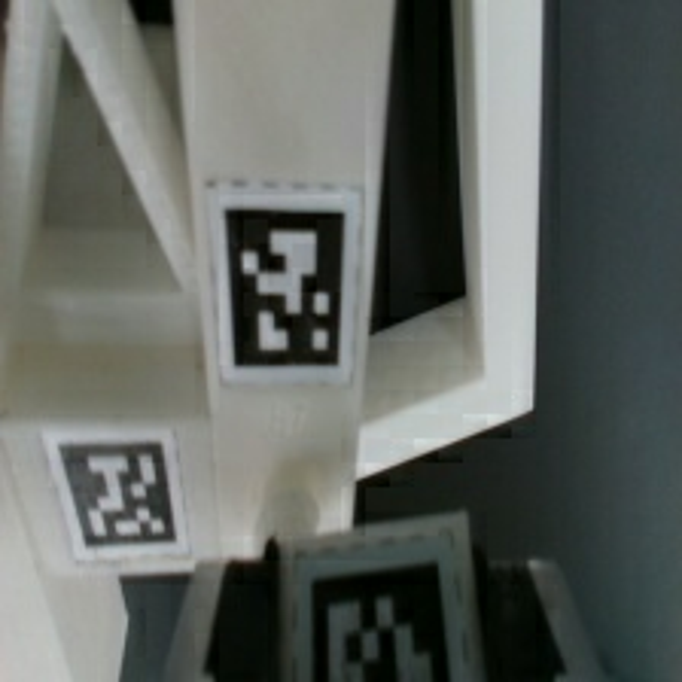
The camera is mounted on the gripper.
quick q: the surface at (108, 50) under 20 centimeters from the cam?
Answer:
Yes.
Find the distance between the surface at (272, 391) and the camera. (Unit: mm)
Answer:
93
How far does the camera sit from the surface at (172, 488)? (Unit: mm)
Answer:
102
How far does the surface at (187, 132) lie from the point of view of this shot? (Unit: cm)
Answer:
7.1
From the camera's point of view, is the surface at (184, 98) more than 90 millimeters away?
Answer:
No.
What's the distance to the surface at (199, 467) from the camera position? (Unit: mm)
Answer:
100
